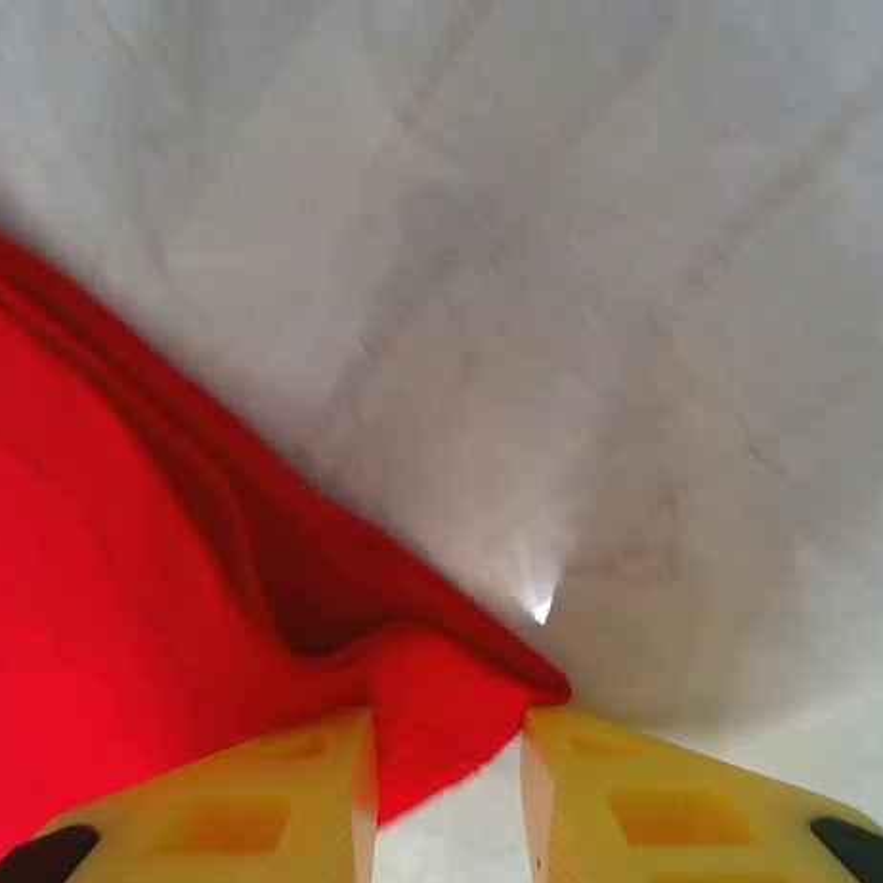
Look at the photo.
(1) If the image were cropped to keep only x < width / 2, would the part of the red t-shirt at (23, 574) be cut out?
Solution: No
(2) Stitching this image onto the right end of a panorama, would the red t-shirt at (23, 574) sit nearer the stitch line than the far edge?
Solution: Yes
